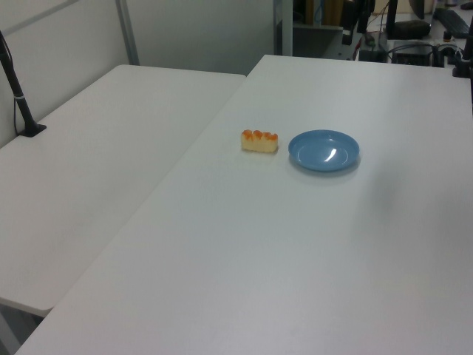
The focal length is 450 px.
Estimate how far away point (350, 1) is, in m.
0.974
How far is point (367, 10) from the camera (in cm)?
105.7
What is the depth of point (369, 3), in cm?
102.9
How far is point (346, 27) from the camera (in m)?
1.000
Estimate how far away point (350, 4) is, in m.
0.975
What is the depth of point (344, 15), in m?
0.991
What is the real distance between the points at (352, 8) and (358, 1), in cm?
3.2
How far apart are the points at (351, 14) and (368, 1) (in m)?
0.079
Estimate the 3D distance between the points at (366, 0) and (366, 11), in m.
0.040
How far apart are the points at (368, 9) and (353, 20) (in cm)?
7.3
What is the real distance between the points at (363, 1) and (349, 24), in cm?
6.8
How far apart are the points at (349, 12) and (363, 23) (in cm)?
12.7
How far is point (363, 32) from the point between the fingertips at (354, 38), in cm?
4.4
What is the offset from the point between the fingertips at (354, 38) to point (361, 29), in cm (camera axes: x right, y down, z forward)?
2.3, -2.9, 2.4
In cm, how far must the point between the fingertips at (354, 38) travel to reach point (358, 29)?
4.4
